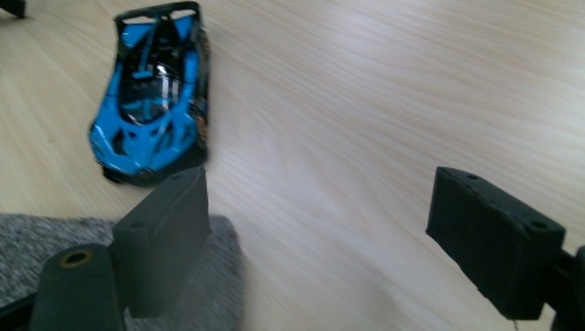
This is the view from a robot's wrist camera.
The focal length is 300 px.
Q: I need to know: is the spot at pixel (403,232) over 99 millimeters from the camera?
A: yes
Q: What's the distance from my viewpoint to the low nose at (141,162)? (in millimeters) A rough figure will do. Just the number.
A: 172
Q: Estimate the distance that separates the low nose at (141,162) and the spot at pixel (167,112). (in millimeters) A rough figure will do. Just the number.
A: 35
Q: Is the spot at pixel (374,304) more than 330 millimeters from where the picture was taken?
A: no
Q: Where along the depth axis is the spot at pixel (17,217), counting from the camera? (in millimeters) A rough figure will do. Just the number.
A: 166
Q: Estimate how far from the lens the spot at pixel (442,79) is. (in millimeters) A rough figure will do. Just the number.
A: 214
